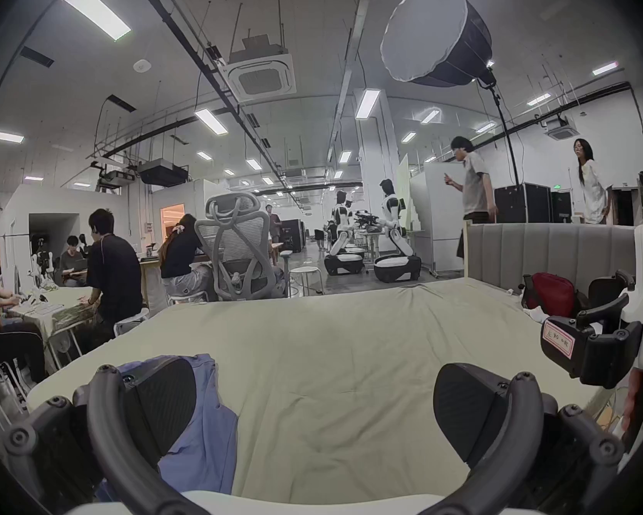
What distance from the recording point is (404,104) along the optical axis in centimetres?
565.8

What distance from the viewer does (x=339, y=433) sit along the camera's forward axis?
329mm

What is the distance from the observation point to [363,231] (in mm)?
3895

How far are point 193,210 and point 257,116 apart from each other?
11.914 feet

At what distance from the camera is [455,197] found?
292.7 cm

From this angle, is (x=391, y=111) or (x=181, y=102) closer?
(x=181, y=102)

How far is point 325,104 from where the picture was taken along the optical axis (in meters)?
5.573

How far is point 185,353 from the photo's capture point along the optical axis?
0.631m

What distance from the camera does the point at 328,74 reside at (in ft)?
13.120

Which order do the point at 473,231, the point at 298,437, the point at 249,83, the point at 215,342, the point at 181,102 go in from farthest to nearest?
the point at 181,102, the point at 249,83, the point at 473,231, the point at 215,342, the point at 298,437

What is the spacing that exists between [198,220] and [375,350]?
1.259m

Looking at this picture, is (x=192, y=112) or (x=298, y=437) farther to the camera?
(x=192, y=112)

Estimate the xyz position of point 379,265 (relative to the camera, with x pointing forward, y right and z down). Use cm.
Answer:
(314.4, 85.6, 12.1)

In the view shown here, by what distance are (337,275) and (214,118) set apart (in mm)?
3963

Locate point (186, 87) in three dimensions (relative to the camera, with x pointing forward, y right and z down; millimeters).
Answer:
(3139, -2823, -3627)

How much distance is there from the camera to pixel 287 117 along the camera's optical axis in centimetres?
608.7

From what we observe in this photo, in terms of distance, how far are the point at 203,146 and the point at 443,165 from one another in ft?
24.142

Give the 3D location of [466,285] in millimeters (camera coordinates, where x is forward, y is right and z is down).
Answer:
(1108, 857, 160)

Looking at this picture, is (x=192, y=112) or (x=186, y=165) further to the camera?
(x=186, y=165)

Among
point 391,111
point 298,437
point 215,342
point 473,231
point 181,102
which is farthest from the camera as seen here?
point 391,111

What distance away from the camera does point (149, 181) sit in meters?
5.289

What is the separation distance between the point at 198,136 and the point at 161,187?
7.182 ft

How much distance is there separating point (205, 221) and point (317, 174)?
7.237 metres
